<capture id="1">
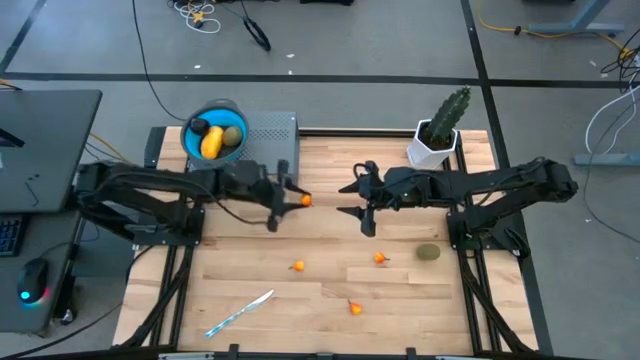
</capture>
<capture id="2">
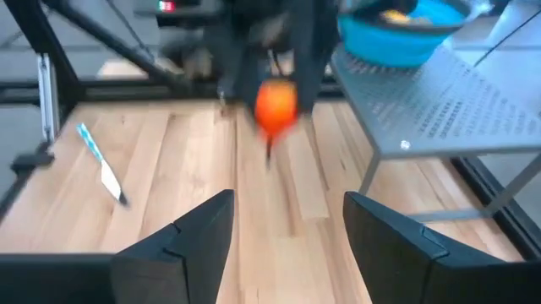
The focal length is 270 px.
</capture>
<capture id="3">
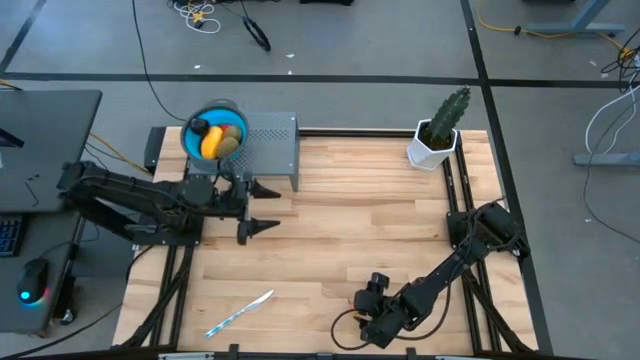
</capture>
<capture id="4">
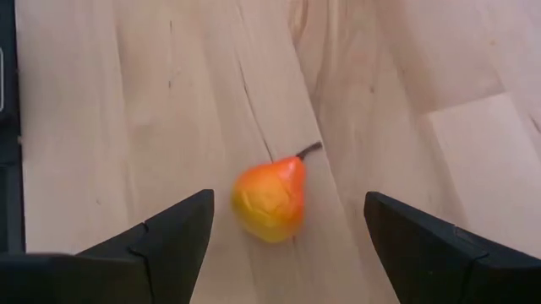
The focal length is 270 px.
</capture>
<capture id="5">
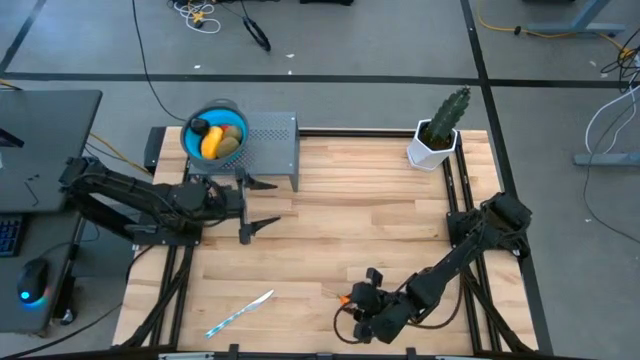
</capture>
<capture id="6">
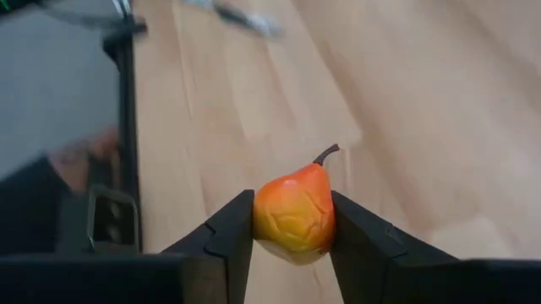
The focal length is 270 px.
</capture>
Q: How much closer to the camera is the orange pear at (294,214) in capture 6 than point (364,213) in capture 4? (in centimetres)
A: 2.5 cm.
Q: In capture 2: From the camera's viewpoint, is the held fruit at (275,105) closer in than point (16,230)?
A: Yep.
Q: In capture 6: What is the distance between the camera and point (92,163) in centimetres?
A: About 26.5 cm.
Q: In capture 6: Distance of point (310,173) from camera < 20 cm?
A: Yep.
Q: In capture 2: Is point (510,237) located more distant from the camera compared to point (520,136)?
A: Yep.
